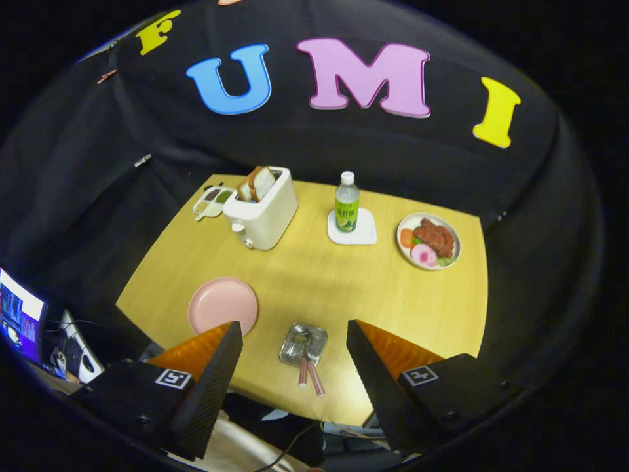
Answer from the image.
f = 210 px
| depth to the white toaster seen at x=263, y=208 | 49.4 centimeters. |
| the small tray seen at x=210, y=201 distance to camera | 78.9 centimeters. |
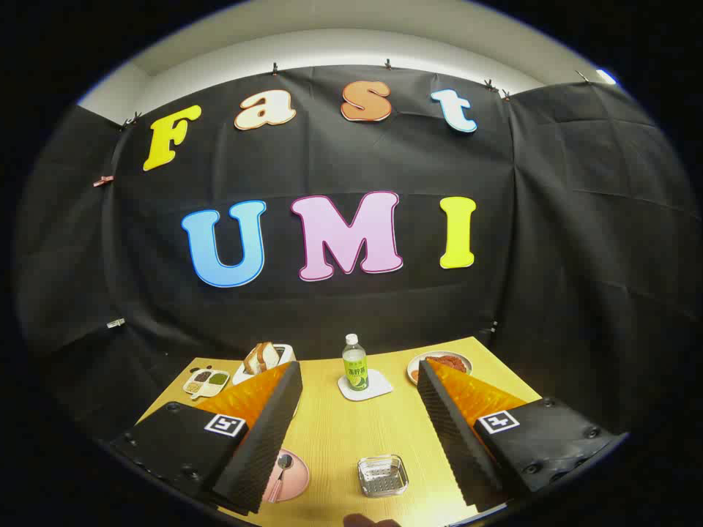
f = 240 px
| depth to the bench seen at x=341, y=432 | 42.8 centimeters. |
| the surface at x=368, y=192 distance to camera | 75.4 centimeters. |
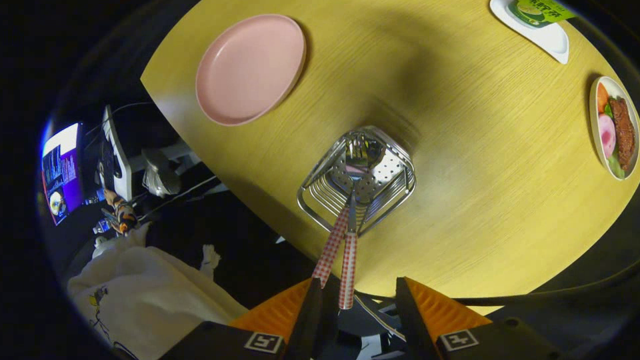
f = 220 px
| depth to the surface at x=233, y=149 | 33.7 centimeters. |
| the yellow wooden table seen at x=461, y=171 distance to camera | 22.5 centimeters. |
